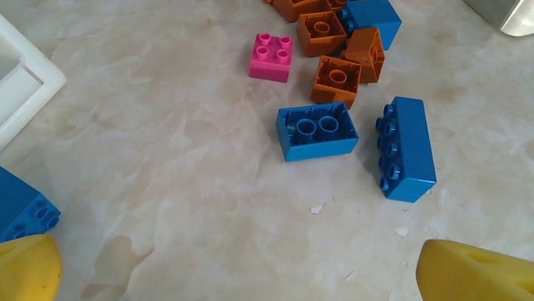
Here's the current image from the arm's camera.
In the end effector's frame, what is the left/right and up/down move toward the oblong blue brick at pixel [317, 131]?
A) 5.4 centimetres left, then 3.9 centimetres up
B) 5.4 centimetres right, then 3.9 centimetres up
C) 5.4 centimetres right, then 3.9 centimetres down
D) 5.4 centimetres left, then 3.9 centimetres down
C
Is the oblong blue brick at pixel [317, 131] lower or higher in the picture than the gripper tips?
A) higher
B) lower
A
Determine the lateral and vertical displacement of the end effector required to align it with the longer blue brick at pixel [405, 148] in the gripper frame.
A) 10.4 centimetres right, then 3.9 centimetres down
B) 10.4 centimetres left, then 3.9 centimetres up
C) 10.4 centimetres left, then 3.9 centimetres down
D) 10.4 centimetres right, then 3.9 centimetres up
A
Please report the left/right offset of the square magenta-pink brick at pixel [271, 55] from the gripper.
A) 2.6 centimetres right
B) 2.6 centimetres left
A
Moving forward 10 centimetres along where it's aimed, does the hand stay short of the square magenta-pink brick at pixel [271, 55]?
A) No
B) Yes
B
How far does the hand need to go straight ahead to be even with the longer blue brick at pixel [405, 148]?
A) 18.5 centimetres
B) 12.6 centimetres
B
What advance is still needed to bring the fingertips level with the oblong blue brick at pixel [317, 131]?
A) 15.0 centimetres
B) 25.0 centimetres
A
